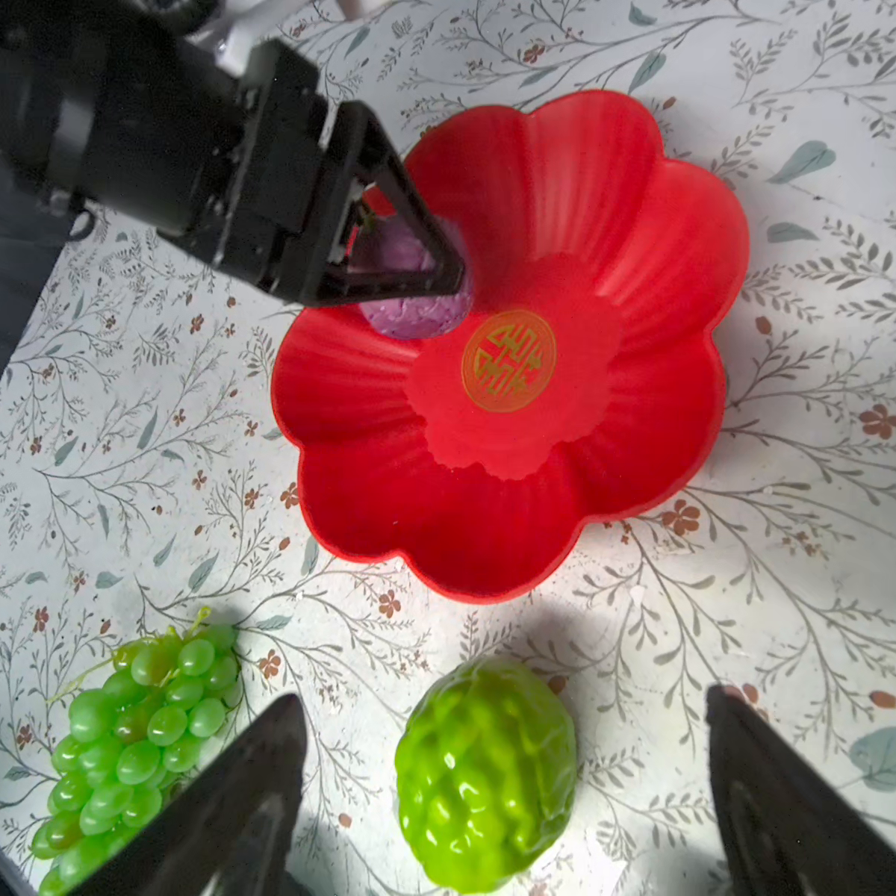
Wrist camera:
**Question:** which one's closer to the fingertips, the petalled red plastic bowl at pixel <532, 424> or the bumpy lime-green fruit at pixel <487, 741>?
**Answer:** The bumpy lime-green fruit.

**Question:** Using the wrist camera's axes, express the position of the bumpy lime-green fruit at pixel <487, 741> relative to the purple ball at pixel <388, 247> as left/right, up/down and forward/back distances. (Unit: meters) No need to be exact.
**Answer:** 0.05 meters to the right, then 0.18 meters down, then 0.05 meters back.

